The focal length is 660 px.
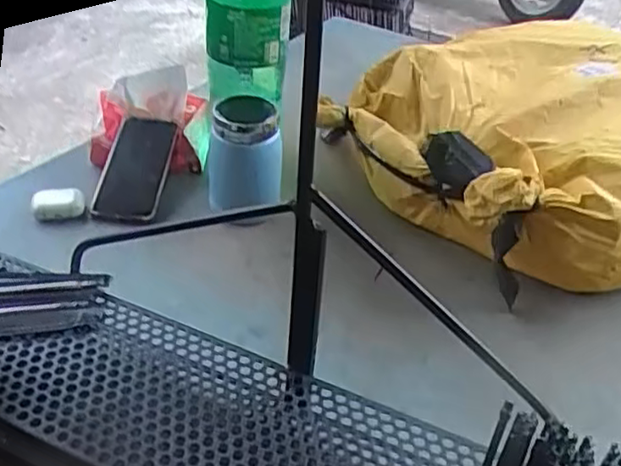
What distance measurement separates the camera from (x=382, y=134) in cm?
78.9

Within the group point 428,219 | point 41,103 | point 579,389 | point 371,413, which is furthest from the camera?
point 41,103

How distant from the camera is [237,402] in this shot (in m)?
0.488

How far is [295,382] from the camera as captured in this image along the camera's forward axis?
506 millimetres

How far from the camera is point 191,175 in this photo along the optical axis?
2.715 feet

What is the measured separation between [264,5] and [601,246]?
0.442m

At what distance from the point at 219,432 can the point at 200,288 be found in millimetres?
263

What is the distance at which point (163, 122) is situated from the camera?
0.830 meters

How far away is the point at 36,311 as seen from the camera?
540 millimetres

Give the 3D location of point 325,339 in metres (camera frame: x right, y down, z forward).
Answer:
(0.016, 0.112, 0.699)

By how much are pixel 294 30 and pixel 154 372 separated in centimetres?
46.3

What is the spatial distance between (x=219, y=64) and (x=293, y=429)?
1.605 ft

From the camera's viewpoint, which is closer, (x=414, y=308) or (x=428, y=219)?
(x=414, y=308)

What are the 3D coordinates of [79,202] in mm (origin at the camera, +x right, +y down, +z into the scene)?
(-266, -36, 765)

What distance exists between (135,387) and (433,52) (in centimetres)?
59.3

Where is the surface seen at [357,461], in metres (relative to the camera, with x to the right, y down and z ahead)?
(0.032, 0.155, 0.452)

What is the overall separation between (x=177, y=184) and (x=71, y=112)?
40.22 inches

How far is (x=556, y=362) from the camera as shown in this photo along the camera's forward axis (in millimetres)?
645

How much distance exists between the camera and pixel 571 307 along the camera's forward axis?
0.704m

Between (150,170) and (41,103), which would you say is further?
(41,103)

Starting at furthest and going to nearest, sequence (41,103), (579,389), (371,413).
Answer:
(41,103) > (579,389) > (371,413)

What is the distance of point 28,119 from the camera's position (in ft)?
5.695

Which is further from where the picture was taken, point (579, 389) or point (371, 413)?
point (579, 389)
